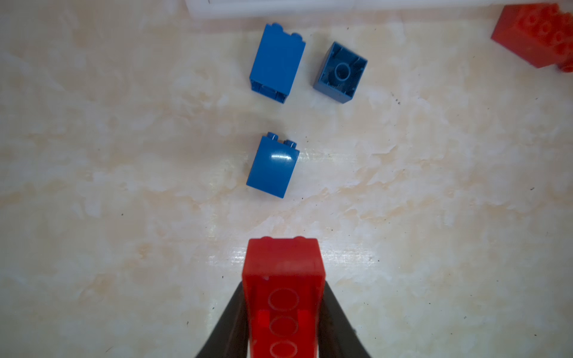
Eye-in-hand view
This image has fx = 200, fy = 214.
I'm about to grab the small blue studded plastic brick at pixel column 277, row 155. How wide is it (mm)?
~31mm
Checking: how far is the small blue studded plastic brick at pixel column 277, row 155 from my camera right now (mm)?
~154mm
